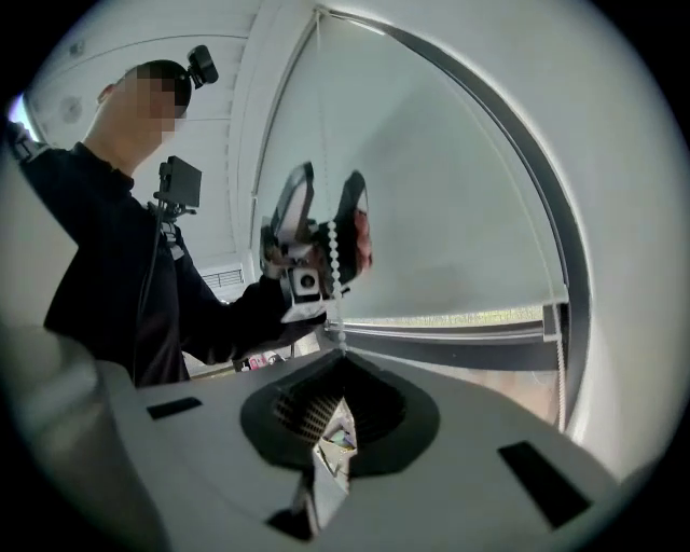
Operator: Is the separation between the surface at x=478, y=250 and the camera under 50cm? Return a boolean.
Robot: true
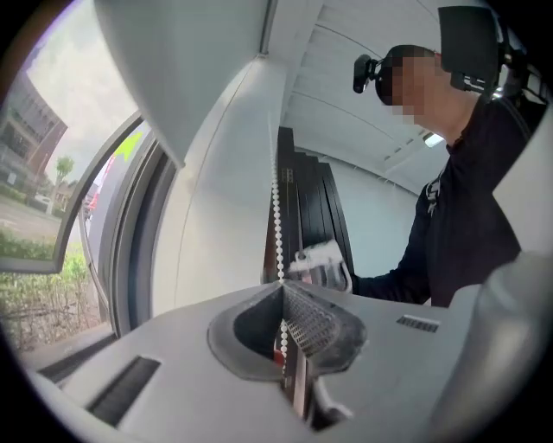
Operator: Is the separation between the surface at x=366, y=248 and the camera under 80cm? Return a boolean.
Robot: false
